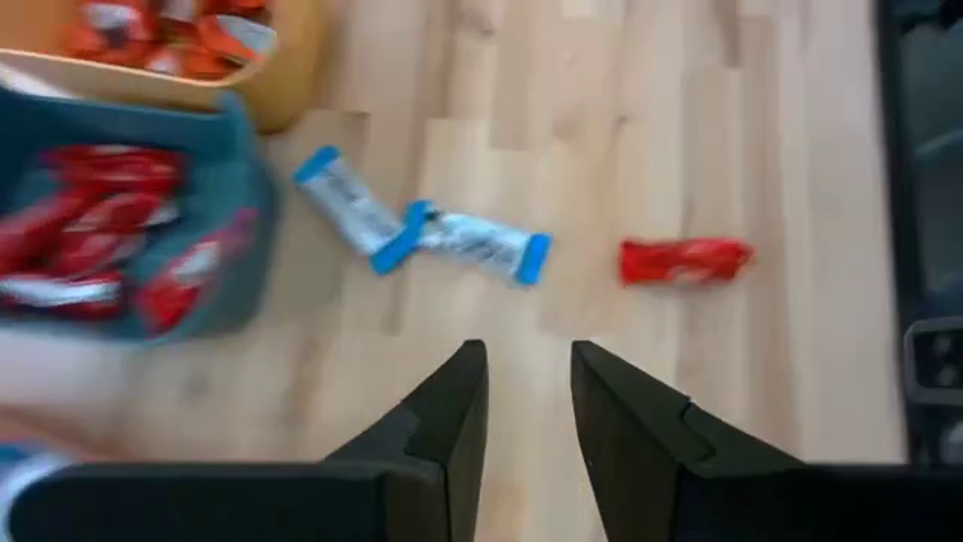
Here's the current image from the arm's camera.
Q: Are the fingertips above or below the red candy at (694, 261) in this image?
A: In the image, the fingertips are below the red candy at (694, 261).
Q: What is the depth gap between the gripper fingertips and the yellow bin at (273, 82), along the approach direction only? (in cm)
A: The yellow bin at (273, 82): 21.5 cm.
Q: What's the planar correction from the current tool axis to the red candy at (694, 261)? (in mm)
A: It's 119 mm to the right and 39 mm down in the gripper's frame.
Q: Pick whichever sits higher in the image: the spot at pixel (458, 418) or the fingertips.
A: In the image, the fingertips appear higher than the spot at pixel (458, 418).
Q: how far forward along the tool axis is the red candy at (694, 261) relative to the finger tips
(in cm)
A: Estimated 19.1 cm.
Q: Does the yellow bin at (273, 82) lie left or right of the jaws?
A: Left!
